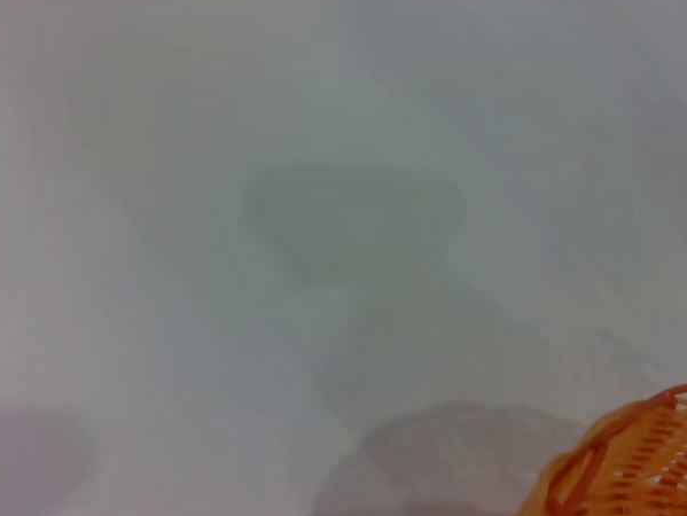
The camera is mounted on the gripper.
> Of the spot at (x=263, y=381) and the spot at (x=666, y=236), which has the smaller depth?
spot at (x=263, y=381)
> Of the spot at (x=391, y=299) and the spot at (x=30, y=400), which has the smaller depth?
spot at (x=30, y=400)
> Of the spot at (x=168, y=310) and the spot at (x=208, y=114), which has the smaller depth?
spot at (x=168, y=310)
> What's the camera depth reading for the spot at (x=29, y=43)? (in cm) Leave out the unit.
29.2
> If you stretched a string from the spot at (x=666, y=236) straight to the spot at (x=263, y=381), how long would it be? (in cm) Leave out the unit.
25.3
> Next, the distance between the spot at (x=208, y=114) and the spot at (x=168, y=310). (in cm) Leave out the unit.
9.7
